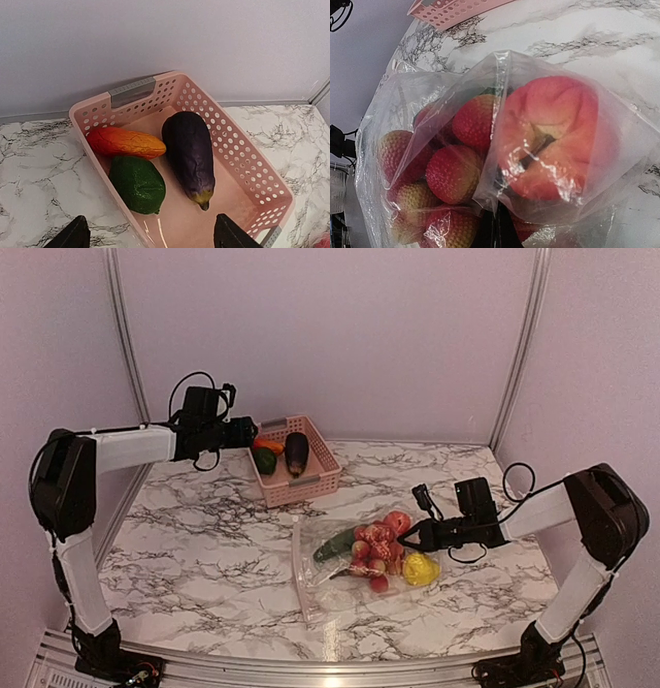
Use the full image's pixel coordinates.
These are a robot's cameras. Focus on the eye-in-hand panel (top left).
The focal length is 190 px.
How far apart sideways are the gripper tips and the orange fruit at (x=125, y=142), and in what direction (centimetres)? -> Left by 3.4 cm.
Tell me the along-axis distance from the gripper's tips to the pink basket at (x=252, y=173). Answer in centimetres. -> Approximately 15.8 cm.
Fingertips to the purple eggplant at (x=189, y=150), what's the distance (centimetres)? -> Approximately 17.6 cm.
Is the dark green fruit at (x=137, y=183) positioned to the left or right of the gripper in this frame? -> Left.
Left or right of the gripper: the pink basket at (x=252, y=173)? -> Right.
